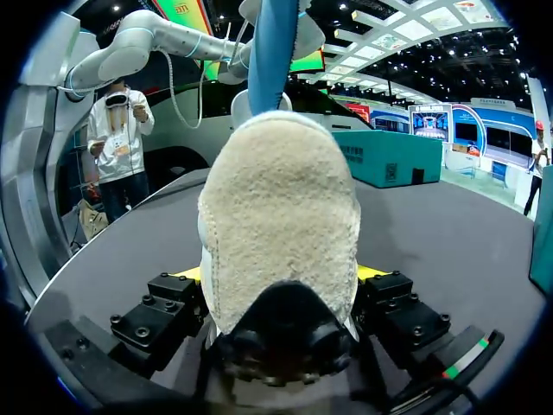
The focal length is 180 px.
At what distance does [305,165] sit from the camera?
2.67 inches

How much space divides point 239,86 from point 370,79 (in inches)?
254.93

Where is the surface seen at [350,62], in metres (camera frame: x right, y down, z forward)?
(2.812, -5.448, 5.453)

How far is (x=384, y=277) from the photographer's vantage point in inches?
3.02

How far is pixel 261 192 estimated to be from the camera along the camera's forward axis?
0.07m

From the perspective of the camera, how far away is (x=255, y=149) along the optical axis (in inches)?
2.65

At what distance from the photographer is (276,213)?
0.219ft

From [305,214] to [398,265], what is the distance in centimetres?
14.7

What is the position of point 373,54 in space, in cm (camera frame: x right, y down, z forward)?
(345.3, -534.0, 450.5)

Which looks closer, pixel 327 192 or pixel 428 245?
pixel 327 192

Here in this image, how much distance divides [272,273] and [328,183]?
40 mm

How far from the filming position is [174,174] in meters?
2.44

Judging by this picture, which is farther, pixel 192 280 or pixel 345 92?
pixel 345 92

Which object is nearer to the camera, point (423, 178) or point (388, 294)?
point (388, 294)

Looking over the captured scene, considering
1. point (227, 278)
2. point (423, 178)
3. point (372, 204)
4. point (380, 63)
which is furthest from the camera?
point (380, 63)

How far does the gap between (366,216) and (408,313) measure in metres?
0.23

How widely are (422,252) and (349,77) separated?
817.9 cm

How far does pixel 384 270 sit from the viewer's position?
0.475 feet

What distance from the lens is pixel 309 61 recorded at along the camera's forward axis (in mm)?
5426

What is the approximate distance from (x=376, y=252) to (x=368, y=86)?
27.233 ft

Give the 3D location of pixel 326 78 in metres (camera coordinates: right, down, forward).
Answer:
(1.842, -4.824, 6.040)

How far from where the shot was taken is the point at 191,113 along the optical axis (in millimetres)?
2258

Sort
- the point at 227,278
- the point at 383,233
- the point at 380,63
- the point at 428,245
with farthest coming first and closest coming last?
the point at 380,63
the point at 383,233
the point at 428,245
the point at 227,278
